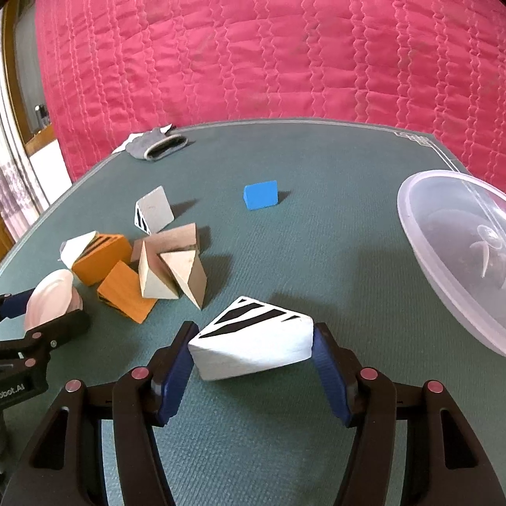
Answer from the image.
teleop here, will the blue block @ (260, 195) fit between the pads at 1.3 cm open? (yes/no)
no
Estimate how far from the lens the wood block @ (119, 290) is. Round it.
15 cm
